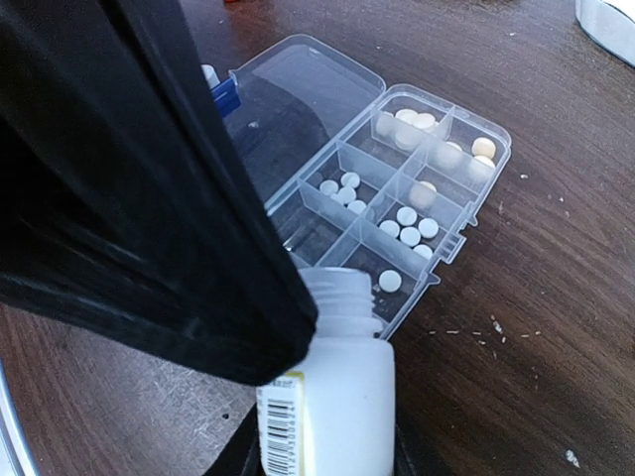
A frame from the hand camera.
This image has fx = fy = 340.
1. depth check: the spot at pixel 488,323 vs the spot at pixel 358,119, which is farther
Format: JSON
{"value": "spot at pixel 358,119"}
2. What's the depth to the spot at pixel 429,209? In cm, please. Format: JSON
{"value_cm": 13.4}
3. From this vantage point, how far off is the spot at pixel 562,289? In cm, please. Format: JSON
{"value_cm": 11.2}
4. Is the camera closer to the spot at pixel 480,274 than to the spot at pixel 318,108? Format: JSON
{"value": true}
